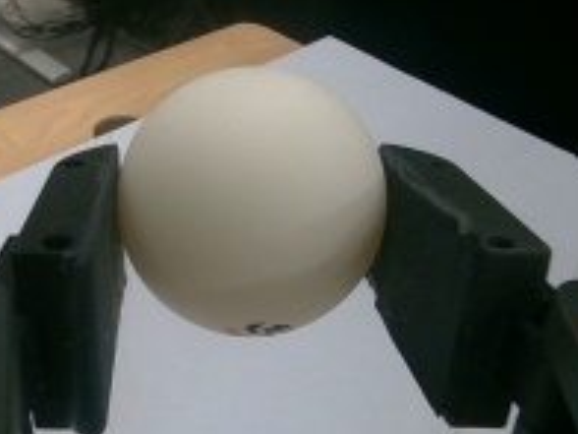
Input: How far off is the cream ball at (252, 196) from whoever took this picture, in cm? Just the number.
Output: 9.6
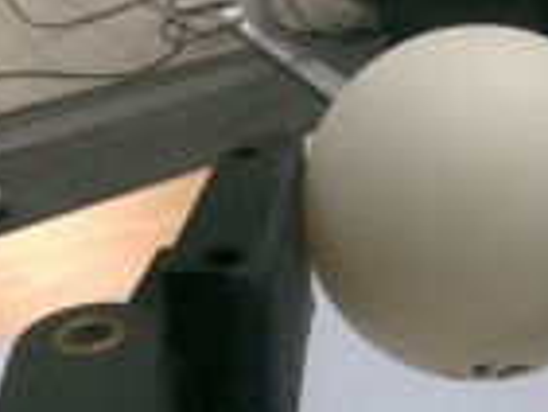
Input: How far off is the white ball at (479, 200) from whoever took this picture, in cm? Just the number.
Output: 9.6
